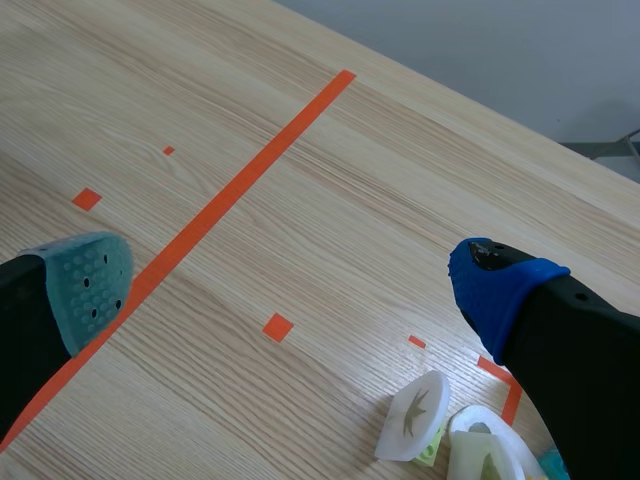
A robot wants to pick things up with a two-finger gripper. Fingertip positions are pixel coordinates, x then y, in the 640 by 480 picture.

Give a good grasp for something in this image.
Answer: [[398, 470], [437, 362]]

